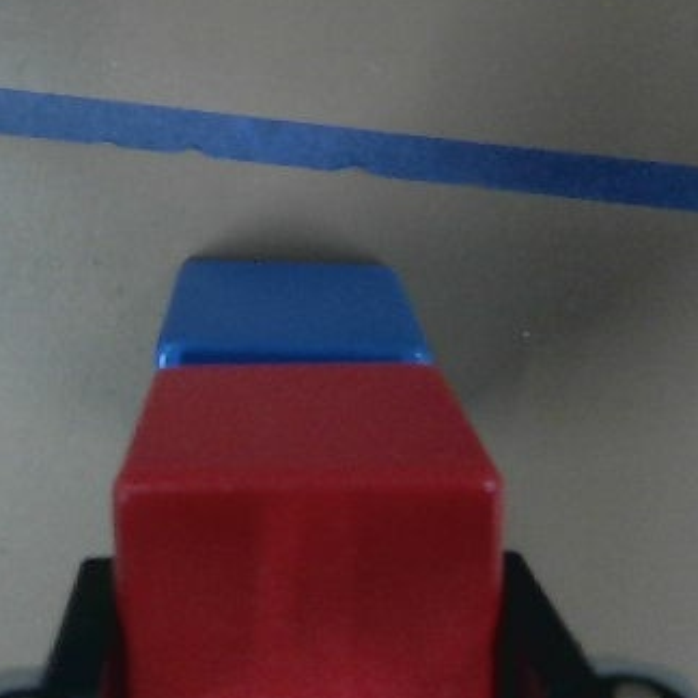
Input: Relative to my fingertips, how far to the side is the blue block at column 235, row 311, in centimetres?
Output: Estimate: 1.0 centimetres to the left.
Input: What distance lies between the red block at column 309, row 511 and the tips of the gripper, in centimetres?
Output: About 2.8 centimetres.
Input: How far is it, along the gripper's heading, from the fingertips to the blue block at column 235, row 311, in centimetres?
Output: Still 3.8 centimetres.
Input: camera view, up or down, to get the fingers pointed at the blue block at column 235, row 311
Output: Should be up.
